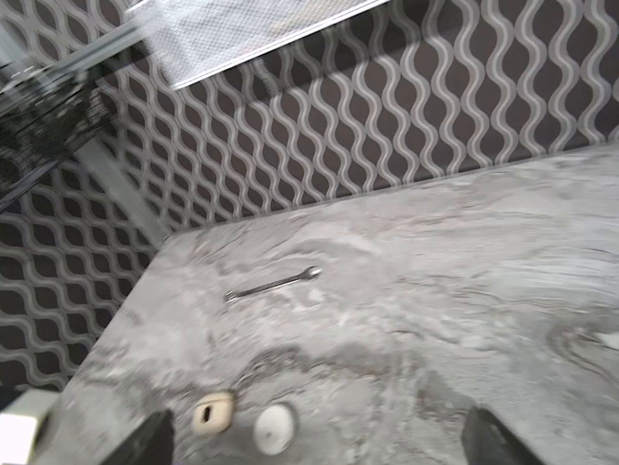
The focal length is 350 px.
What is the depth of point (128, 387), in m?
0.562
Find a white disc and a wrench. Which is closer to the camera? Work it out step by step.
White disc: at (276, 421), depth ≈ 40.2 cm
Wrench: at (311, 273), depth ≈ 58.4 cm
Comparison: 40.2 < 58.4
Answer: white disc
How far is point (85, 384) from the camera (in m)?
0.609
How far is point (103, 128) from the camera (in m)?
0.772
